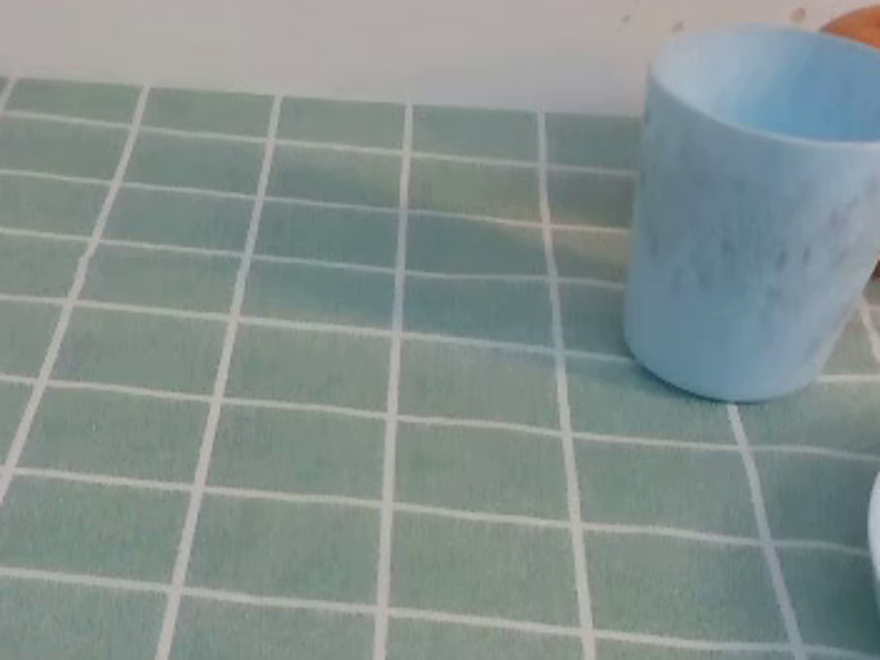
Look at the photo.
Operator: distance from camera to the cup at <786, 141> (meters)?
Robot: I'd estimate 0.379 meters.
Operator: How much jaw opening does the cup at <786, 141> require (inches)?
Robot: Maybe 2.8 inches.
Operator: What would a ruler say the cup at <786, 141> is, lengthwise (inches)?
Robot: About 4.3 inches.
